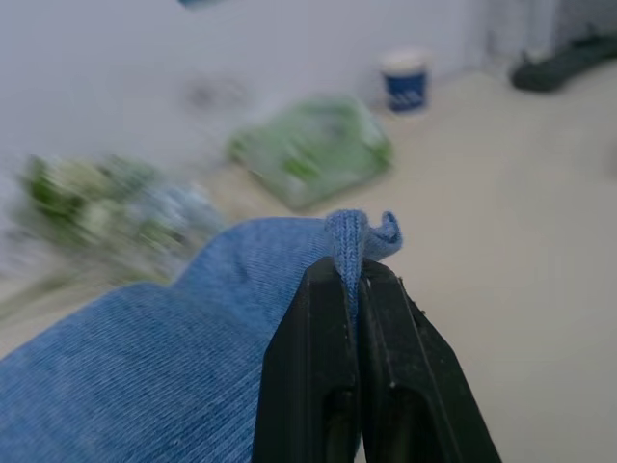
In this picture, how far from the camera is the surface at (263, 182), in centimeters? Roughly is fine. 55 cm
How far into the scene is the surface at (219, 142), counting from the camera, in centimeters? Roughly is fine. 58 cm
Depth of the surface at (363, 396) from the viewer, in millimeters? 66 mm
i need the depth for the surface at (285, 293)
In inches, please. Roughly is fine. 4 in
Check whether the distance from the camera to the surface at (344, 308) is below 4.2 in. yep
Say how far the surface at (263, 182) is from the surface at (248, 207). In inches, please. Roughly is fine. 2 in
